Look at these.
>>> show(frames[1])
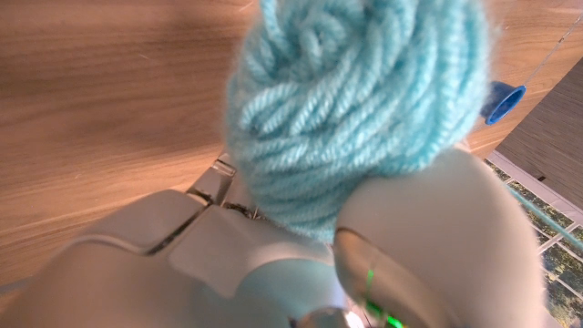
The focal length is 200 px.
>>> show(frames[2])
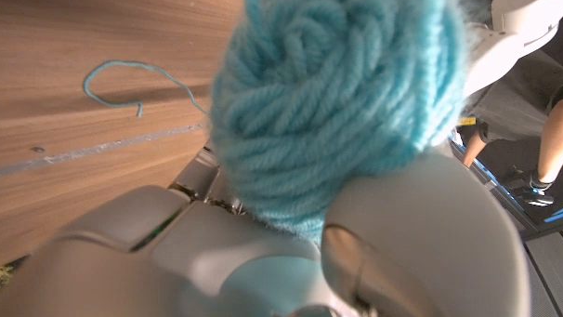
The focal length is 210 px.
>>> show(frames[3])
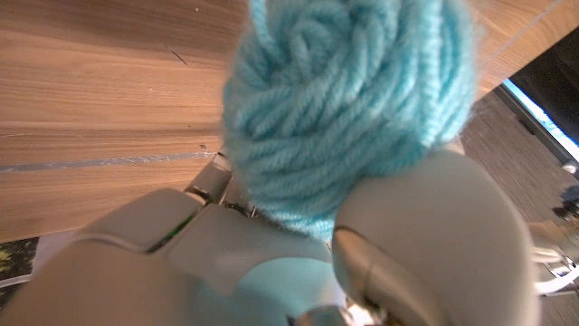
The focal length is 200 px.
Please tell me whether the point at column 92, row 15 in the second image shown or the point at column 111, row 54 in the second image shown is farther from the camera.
the point at column 111, row 54 in the second image shown
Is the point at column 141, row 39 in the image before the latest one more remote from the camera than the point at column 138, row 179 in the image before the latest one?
no
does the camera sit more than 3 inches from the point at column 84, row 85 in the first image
yes
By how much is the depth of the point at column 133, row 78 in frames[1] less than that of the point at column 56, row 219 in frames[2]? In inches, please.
8.9 inches
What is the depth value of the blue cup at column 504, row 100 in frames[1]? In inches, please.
16.2 inches
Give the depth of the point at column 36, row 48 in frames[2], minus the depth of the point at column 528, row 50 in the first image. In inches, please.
-7.4 inches
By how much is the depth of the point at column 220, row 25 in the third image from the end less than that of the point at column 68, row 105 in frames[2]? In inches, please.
3.8 inches
